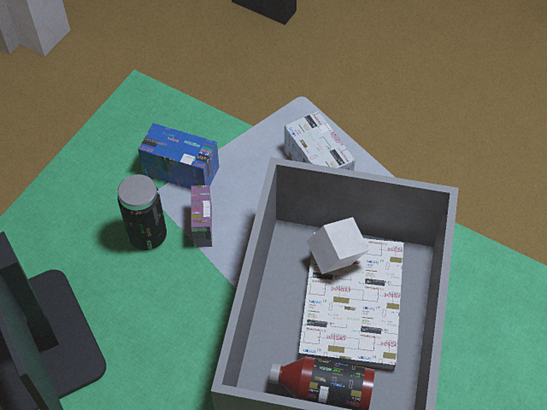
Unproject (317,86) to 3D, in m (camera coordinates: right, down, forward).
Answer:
(0.136, -0.366, 2.703)

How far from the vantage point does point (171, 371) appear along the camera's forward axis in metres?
1.382

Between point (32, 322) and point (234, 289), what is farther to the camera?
point (234, 289)

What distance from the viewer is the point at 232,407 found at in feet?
4.006

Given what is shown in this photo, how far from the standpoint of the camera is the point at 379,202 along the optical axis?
55.96 inches

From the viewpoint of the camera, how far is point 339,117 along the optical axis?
2637 millimetres

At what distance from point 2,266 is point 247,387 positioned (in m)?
0.427

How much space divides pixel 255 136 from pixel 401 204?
350 millimetres

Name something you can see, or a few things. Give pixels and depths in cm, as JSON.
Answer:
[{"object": "bottle", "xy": [326, 382], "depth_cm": 129.8}, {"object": "book", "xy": [355, 309], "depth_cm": 140.9}]

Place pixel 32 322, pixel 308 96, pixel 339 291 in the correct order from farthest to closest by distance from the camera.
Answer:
pixel 308 96, pixel 339 291, pixel 32 322

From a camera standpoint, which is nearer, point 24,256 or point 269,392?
point 269,392

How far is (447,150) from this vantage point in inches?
101.12

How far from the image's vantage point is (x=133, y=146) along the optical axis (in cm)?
162.3

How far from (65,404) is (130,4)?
1.832 m

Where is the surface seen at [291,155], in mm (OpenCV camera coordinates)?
(32, -89, 1591)

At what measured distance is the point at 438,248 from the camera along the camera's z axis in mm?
1390

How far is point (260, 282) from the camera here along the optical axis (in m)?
1.446

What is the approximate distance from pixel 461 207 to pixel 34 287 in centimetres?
137.7
